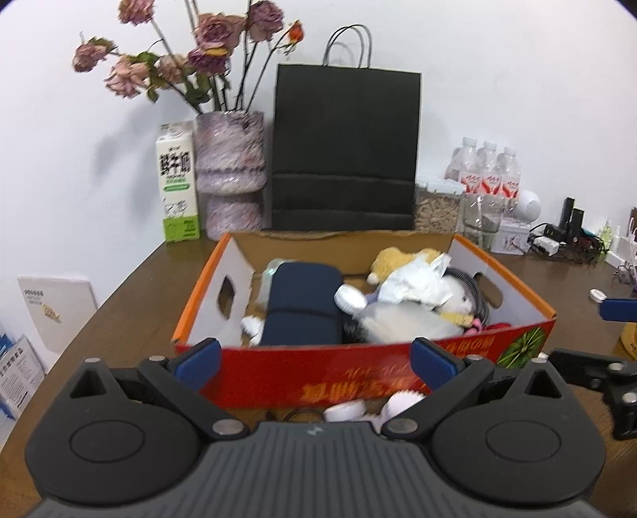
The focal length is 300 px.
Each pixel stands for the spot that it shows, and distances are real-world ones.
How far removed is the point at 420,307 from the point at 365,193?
287 mm

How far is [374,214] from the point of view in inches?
20.60

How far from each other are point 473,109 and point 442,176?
0.596 feet

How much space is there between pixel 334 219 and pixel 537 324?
385 millimetres

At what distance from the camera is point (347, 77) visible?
1.409 feet

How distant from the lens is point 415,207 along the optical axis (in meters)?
0.528

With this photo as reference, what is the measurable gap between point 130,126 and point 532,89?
980mm

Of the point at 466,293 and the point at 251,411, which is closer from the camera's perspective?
the point at 251,411

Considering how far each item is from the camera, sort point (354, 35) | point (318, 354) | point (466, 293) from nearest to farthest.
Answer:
1. point (318, 354)
2. point (466, 293)
3. point (354, 35)

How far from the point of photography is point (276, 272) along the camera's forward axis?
30.1 centimetres

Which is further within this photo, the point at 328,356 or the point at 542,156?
the point at 542,156

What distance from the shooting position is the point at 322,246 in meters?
0.399

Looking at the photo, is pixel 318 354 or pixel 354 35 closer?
pixel 318 354

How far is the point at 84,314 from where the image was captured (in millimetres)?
726

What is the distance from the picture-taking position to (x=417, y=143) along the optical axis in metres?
0.463

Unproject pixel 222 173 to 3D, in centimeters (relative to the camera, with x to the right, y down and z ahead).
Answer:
(-15.9, -15.7, 47.1)

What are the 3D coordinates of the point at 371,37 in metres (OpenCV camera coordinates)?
(0.114, -0.472, 0.472)

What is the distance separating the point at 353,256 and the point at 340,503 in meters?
0.378

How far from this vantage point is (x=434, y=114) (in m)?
0.547

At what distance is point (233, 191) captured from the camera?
485mm

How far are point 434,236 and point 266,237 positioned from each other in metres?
0.239

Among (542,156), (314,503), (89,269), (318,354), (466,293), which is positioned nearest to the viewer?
(314,503)

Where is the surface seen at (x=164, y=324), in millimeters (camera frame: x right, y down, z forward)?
(-177, 67, 310)
